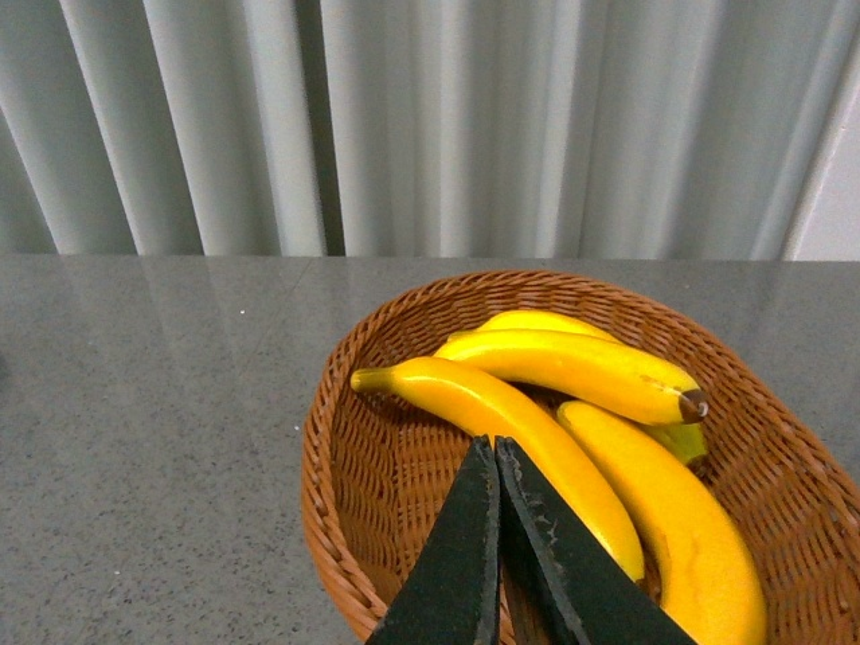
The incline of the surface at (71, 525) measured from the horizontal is 0 degrees.
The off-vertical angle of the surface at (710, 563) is 86 degrees.
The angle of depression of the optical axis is 30 degrees.
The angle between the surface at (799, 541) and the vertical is 27 degrees.
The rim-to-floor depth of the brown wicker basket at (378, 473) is 6 centimeters.
